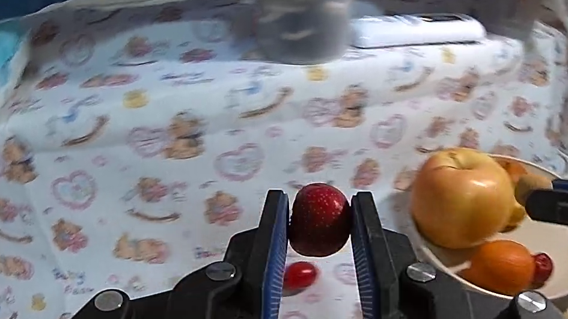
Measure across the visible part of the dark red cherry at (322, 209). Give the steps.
True size ≈ 2.7 cm
Edges: (315, 257), (327, 184)
Size in pixels = √((327 - 315)² + (257 - 184)²) = 74 px
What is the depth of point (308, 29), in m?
0.272
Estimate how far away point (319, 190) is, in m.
0.129
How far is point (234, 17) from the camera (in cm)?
33.9
